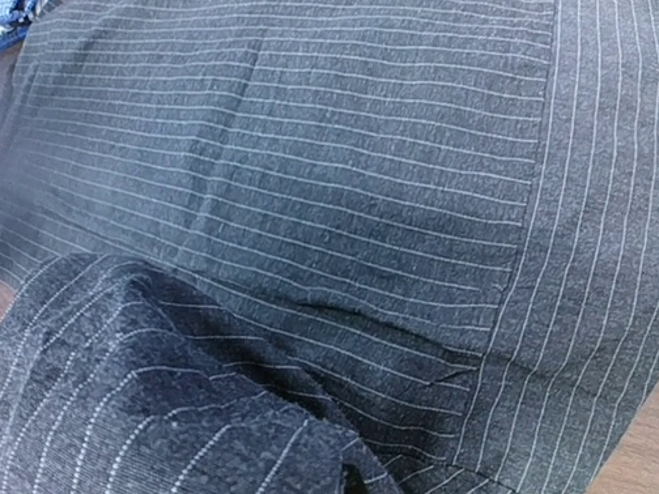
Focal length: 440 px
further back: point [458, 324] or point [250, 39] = Point [250, 39]
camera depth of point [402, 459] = 18.7 cm
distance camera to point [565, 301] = 17.5 cm
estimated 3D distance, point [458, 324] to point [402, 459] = 6.8 cm
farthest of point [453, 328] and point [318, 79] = Point [318, 79]
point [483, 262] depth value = 20.0 cm
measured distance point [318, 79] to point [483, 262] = 14.6 cm
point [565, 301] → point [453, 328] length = 5.3 cm
